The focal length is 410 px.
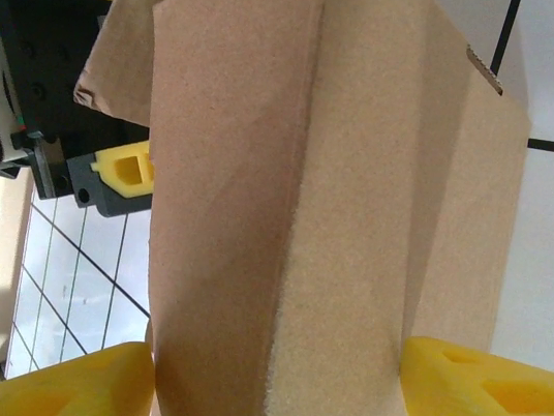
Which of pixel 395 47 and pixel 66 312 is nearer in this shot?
pixel 395 47

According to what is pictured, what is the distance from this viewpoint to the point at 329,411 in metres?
0.073

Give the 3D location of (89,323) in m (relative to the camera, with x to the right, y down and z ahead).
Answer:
(-0.211, 0.130, 0.451)

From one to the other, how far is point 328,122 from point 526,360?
0.523 ft

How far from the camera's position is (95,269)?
0.448 metres

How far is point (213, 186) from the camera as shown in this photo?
7.0 centimetres

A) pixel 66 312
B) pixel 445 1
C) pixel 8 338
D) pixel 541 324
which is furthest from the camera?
pixel 8 338

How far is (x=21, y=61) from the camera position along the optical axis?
5.97 inches

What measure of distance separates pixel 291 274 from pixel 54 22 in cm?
16.1

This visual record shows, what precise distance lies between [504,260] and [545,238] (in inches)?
0.67

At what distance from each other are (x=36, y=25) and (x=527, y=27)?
0.200 meters

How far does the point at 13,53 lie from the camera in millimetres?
152

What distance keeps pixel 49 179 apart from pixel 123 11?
0.091 meters

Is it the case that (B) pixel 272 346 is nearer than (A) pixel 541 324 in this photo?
Yes

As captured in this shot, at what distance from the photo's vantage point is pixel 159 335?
0.270 ft

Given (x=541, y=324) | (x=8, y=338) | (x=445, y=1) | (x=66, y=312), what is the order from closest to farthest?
1. (x=541, y=324)
2. (x=445, y=1)
3. (x=66, y=312)
4. (x=8, y=338)

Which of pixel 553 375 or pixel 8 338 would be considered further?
pixel 8 338

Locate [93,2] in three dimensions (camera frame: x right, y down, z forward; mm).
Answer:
(-73, -82, 159)

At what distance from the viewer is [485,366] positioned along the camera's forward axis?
0.074 meters

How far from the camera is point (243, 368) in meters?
0.063

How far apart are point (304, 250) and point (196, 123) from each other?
0.031 metres

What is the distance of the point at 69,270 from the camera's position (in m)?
0.498

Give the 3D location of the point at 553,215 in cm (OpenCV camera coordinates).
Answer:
(11.0, 0.3, 16.4)
